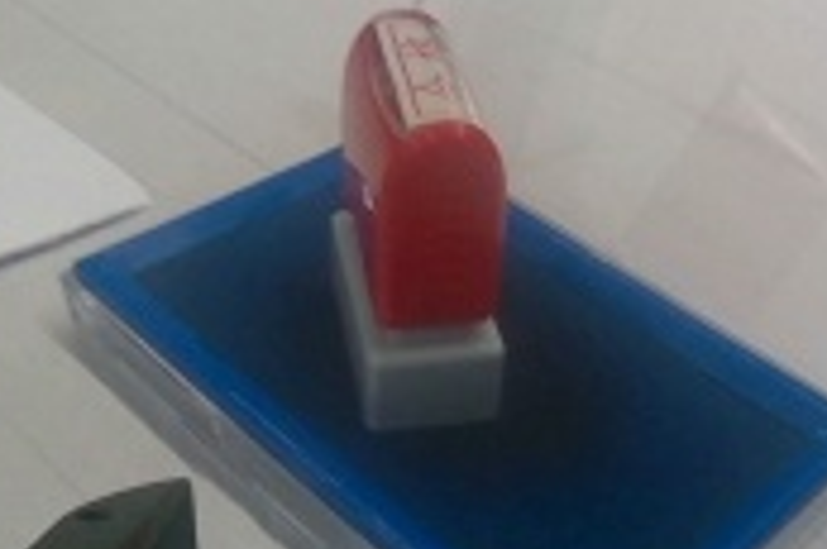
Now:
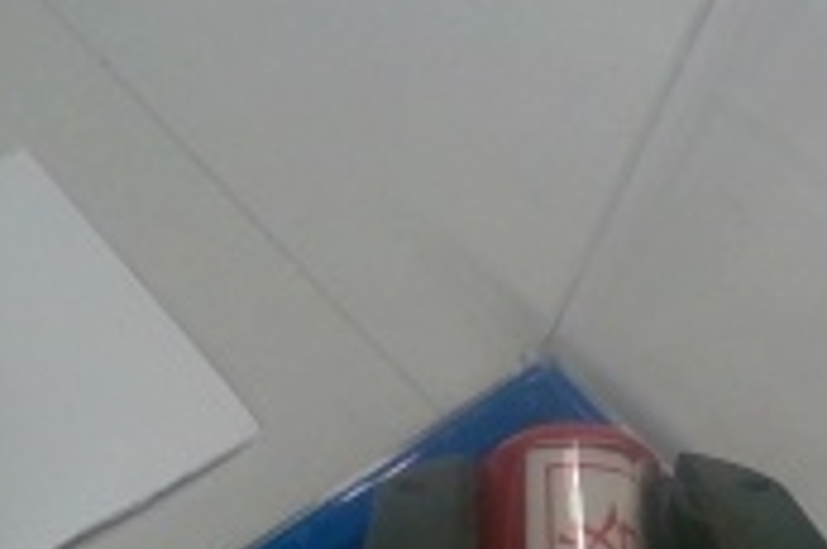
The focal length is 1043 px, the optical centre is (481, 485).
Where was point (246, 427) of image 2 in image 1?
[139, 196]
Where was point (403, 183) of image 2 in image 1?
[265, 64]
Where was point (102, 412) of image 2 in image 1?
[14, 192]
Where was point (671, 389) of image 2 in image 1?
hidden
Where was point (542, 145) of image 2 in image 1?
hidden
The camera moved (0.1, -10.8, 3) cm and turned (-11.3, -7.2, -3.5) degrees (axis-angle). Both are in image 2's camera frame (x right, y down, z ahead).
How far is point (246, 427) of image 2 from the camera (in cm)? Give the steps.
In image 1: (139, 196)
Lens distortion: small
Corrected for the turn = (139, 196) rotated by (11.3, 7.2, 3.5) degrees = (284, -46)
Shift in y = -46 - 427 = -473 px
Pixels from centre = -46 - 485 = -531 px
Depth = (focal length * move down - pixels from centre * move ahead) / shift = (1043 * (-10.8) - (-531) * 3) / (-473) = (-11264.4 - (-1593)) / (-473) = -9671.4 / (-473) = 20.4 cm
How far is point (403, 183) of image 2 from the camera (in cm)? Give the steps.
In image 1: (265, 64)
Lens distortion: small
Corrected for the turn = (265, 64) rotated by (11.3, 7.2, 3.5) degrees = (418, -199)
Shift in y = -199 - 183 = -382 px
Pixels from centre = -199 - 485 = -684 px
Depth = (focal length * move down - pixels from centre * move ahead) / shift = (1043 * (-10.8) - (-684) * 3) / (-382) = (-11264.4 - (-2052)) / (-382) = -9212.4 / (-382) = 24.1 cm
